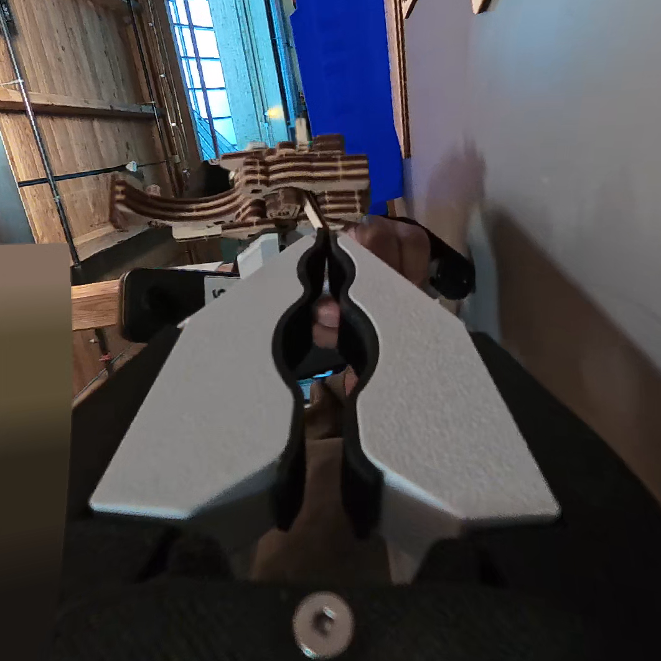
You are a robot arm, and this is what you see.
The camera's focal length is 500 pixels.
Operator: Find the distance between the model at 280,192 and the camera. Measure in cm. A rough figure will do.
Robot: Somewhere near 15 cm.
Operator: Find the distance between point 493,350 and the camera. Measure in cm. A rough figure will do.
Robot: Its depth is about 9 cm.
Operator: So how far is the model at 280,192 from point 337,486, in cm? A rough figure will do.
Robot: Roughly 26 cm.
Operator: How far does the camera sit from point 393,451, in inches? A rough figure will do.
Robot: Looks like 3 in.
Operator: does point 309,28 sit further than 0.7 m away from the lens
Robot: no
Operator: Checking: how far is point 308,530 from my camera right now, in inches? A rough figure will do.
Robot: Point 308,530 sits about 13 in away.
